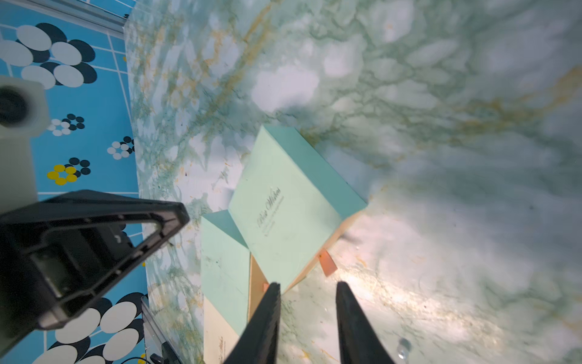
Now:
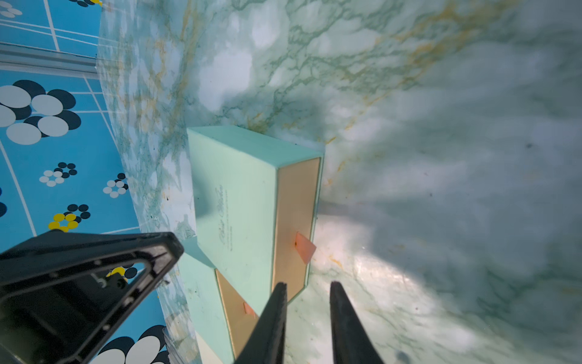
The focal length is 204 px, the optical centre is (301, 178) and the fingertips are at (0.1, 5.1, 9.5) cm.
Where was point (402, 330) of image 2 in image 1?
[408, 322]
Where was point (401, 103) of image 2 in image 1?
[446, 155]
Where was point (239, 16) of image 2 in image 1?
[315, 43]
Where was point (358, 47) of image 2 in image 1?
[420, 105]
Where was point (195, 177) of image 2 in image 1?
[249, 169]
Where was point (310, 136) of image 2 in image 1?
[361, 158]
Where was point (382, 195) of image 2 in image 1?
[415, 218]
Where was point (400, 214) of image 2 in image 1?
[426, 234]
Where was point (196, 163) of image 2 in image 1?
[254, 157]
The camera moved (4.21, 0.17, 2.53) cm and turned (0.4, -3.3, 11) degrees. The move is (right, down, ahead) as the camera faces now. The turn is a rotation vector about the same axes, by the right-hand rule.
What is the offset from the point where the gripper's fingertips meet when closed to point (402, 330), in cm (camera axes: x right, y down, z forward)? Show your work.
Same point in image 1: (408, 322)
Lens distortion: small
Corrected for the turn = (408, 322) rotated by (-0.4, 3.3, -11) degrees = (451, 304)
Shift in x = 451 - 402 = 49 px
Pixels from centre = 451 - 301 = 150 px
Depth = (focal length * move right - pixels from centre * move ahead) / shift = (204 * 4.21 - 150 * 2.53) / 49 = (858.84 - 379.5) / 49 = 479.34 / 49 = 9.8 cm
Right of the camera ~ 4.8 cm
Down from the camera ~ 6.9 cm
From the fingertips = (right, down, depth) - fingertips = (4.8, 6.9, 9.8) - (0.1, 5.1, 9.5) = (4.7, 1.8, 0.3) cm
Between the fingers? maybe
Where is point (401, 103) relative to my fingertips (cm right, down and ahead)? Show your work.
Same point in image 1: (446, 155)
Lens distortion: small
Corrected for the turn = (446, 155) rotated by (-0.4, 3.3, -11) degrees = (457, 126)
Shift in x = 457 - 401 = 56 px
Pixels from centre = 457 - 301 = 156 px
Depth = (focal length * move right - pixels from centre * move ahead) / shift = (204 * 4.21 - 156 * 2.53) / 56 = (858.84 - 394.68) / 56 = 464.16 / 56 = 8.3 cm
Right of the camera ~ 4.0 cm
Down from the camera ~ -2.8 cm
From the fingertips = (right, down, depth) - fingertips = (4.0, -2.8, 8.3) - (0.1, 5.1, 9.5) = (3.9, -7.9, -1.2) cm
Between the fingers? no
